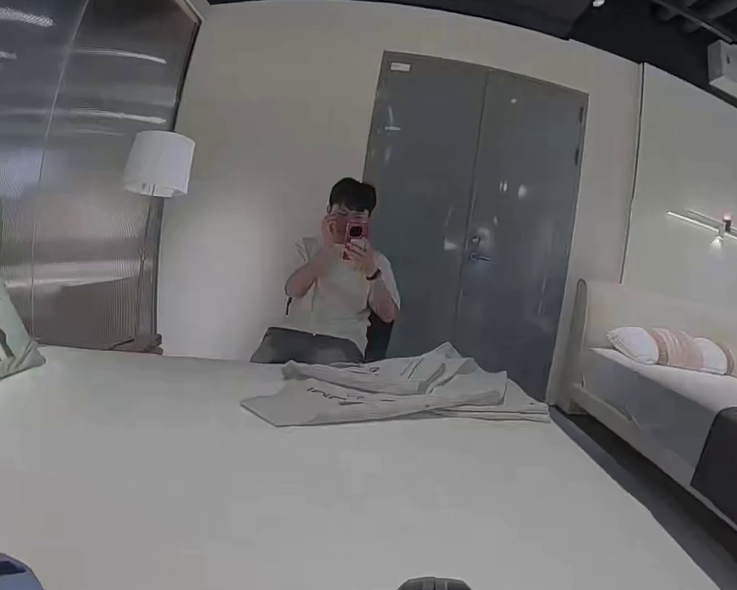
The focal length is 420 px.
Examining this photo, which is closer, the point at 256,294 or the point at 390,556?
the point at 390,556

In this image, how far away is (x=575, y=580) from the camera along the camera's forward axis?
0.328m

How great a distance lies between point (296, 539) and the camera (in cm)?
39.9

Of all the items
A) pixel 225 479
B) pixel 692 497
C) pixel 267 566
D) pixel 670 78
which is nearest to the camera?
pixel 267 566

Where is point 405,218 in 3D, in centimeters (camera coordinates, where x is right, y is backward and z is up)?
(22.3, -270.8, 49.6)

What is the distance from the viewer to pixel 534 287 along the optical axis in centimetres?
271.2

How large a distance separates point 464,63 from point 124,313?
104.79 inches

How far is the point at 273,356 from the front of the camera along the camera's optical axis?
1.447m

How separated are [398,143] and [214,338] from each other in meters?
1.722

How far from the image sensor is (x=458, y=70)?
2647 millimetres

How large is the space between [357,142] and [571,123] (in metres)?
1.461

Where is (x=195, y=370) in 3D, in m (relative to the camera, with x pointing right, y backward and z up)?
(-0.458, -1.053, -0.176)

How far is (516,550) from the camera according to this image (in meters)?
0.388

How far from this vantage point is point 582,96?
262.2cm

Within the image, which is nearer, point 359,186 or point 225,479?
point 225,479

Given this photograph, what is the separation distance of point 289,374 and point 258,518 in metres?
0.594

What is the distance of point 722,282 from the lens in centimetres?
258.4

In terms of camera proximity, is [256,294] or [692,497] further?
[256,294]

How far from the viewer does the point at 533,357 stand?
2744mm

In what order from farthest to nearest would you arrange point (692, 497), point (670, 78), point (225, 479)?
point (670, 78)
point (692, 497)
point (225, 479)

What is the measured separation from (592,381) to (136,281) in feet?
9.562

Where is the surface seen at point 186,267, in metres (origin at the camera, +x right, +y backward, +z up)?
(-1.207, -2.699, 0.229)

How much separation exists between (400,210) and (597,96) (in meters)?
1.684
